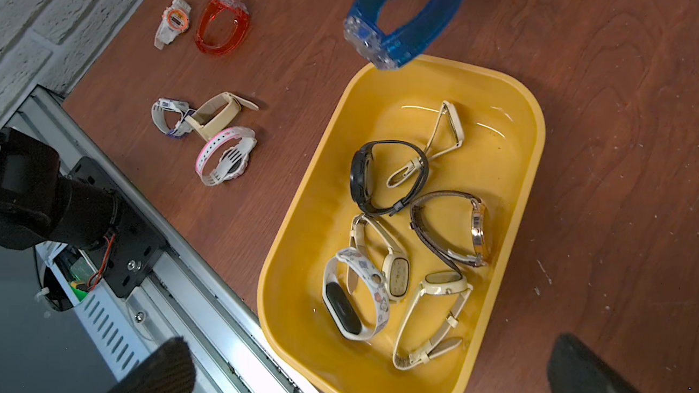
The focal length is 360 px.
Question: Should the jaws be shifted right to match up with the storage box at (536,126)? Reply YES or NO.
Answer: YES

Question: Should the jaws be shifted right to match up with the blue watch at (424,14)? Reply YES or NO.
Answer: YES

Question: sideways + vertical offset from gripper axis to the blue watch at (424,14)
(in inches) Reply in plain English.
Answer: To line the gripper up with the blue watch at (424,14) in its own frame, it should move 1.1 in to the right and 2.3 in up.

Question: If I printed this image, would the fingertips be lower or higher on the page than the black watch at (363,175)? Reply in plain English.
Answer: In the image, the fingertips appear lower than the black watch at (363,175).

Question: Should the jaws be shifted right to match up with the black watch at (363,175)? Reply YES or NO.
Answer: NO

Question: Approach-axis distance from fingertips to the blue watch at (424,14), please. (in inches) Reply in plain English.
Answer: The forward distance from the fingertips along the gripper's axis to the blue watch at (424,14) is 6.6 in.

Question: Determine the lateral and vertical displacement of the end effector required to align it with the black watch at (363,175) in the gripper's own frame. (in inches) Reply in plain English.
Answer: To center the black watch at (363,175) on the tool axis, the gripper moves 0.4 in to the left and 2.6 in down.

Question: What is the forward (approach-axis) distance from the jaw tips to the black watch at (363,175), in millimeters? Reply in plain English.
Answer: Only counting the approach direction, the black watch at (363,175) is forward of the fingertip plane by 205 mm.

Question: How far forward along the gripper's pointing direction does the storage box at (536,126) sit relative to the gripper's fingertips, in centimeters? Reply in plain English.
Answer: The forward distance from the fingertips along the gripper's axis to the storage box at (536,126) is 18.1 cm.

